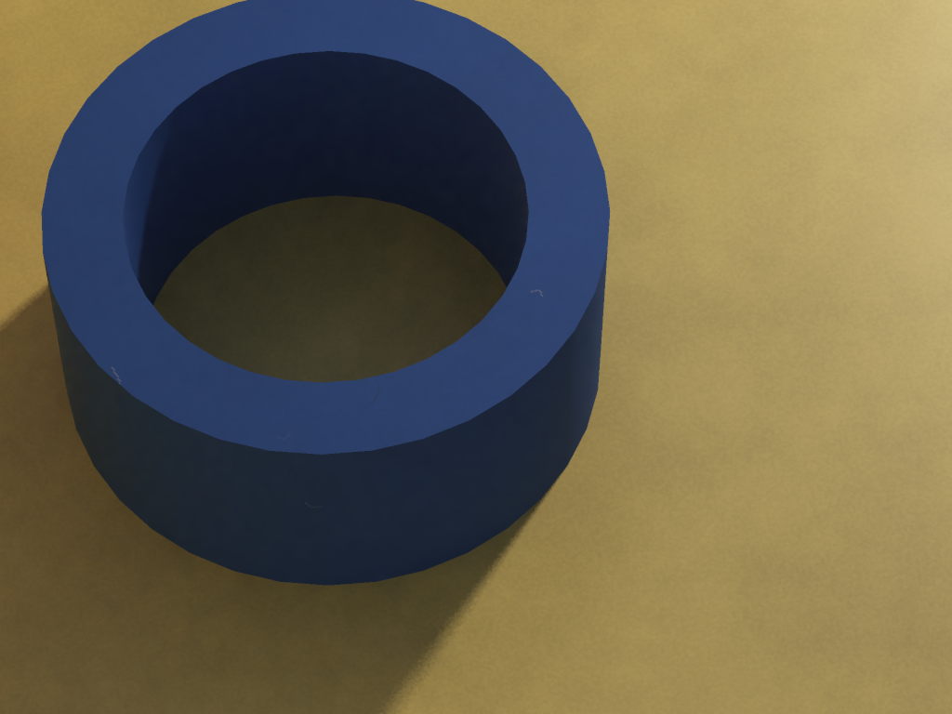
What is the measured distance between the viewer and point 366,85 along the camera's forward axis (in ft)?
2.231

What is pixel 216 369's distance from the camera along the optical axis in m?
0.632

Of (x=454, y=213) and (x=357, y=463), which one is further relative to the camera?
(x=454, y=213)

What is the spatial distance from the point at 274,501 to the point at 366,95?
0.091 meters

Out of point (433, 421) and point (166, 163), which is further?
point (166, 163)

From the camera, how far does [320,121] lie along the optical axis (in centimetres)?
69.0

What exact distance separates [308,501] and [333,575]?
2.7cm

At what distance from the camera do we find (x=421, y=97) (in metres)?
0.677

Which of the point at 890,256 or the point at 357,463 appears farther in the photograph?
the point at 890,256

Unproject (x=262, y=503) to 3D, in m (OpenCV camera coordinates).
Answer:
(-0.039, 0.027, 0.639)

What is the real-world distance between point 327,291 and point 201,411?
78 mm

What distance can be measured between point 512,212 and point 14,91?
0.119 m

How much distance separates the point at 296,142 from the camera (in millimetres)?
695

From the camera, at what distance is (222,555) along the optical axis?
661mm

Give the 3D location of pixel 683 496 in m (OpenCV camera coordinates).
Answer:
(0.040, 0.027, 0.674)

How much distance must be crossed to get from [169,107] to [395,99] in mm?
46

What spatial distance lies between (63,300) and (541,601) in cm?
10.7

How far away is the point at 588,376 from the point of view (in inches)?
26.17

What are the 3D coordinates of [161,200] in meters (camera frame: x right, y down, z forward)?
(-0.062, -0.031, 0.679)

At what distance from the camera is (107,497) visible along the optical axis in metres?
0.673

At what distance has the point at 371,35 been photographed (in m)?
0.674
